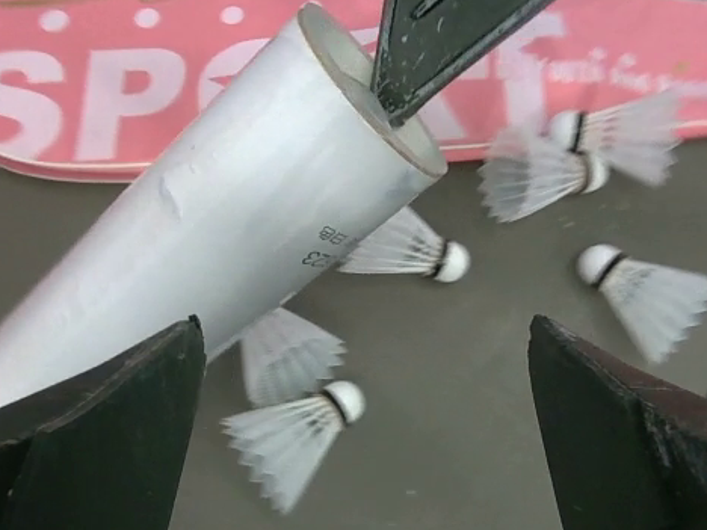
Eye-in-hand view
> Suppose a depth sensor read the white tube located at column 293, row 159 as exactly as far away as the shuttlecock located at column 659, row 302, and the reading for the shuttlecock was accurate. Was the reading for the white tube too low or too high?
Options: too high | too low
too high
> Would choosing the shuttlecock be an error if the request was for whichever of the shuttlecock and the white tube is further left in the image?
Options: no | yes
yes
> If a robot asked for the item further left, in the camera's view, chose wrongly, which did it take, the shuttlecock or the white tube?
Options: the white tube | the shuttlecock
the shuttlecock
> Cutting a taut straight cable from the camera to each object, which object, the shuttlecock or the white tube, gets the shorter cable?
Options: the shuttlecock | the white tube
the white tube
